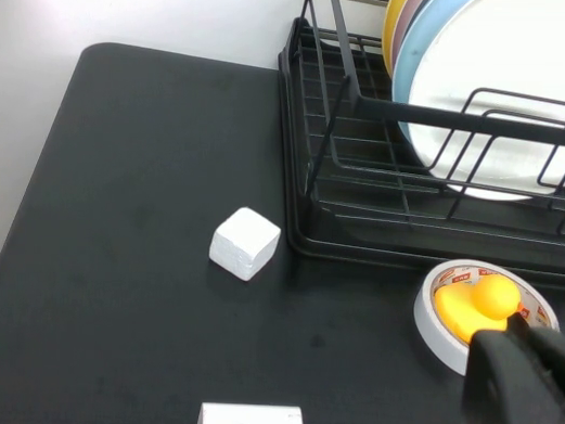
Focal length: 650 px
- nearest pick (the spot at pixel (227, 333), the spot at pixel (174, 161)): the spot at pixel (227, 333)
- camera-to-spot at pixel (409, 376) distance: 422 millimetres
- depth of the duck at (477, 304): 448 millimetres
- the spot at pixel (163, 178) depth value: 527 millimetres
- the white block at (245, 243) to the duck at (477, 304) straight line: 162 millimetres
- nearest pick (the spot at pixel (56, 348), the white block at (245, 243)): the spot at pixel (56, 348)
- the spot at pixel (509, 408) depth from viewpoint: 87 millimetres
